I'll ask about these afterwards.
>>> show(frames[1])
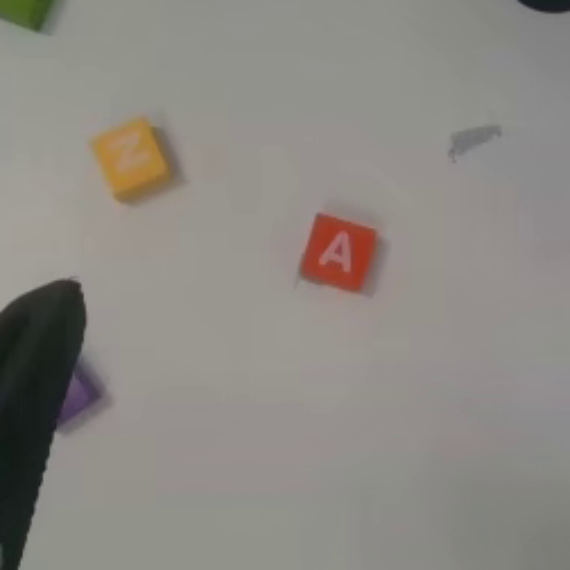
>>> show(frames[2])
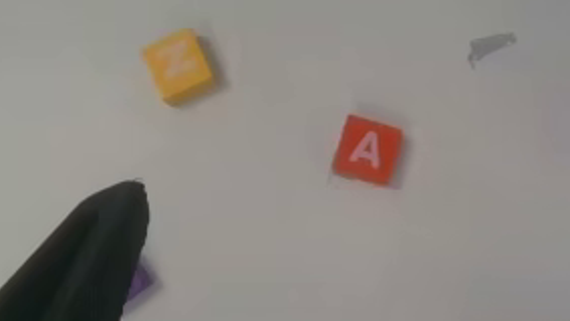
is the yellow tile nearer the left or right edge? left
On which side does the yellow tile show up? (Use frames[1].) left
